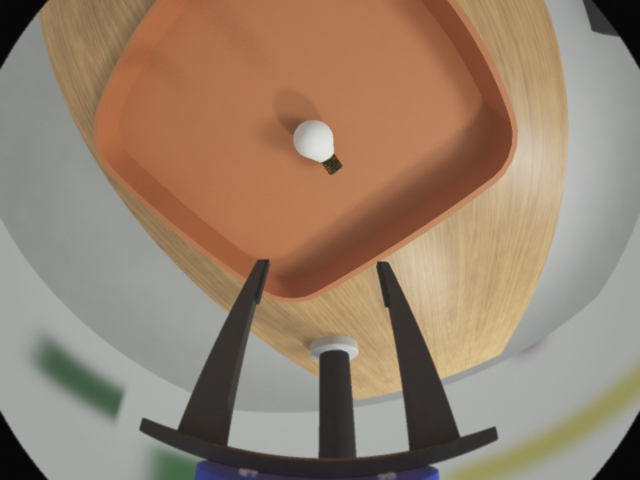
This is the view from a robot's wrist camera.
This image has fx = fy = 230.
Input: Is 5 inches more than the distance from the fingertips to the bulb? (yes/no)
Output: Yes
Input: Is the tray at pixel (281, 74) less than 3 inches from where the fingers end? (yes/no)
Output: No
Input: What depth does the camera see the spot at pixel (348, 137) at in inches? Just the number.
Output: 6.9
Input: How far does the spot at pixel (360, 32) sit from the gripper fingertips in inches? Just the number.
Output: 6.9
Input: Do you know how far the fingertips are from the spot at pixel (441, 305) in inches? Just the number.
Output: 11.7
